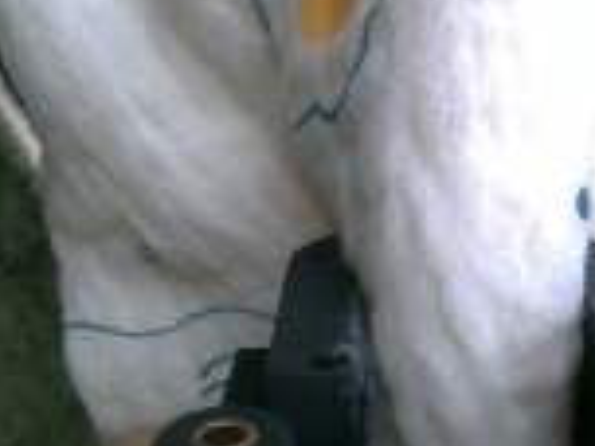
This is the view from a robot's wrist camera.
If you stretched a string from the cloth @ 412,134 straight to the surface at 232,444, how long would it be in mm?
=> 34 mm.
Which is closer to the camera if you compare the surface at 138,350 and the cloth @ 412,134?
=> The cloth @ 412,134.
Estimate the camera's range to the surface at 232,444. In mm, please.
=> 74 mm.
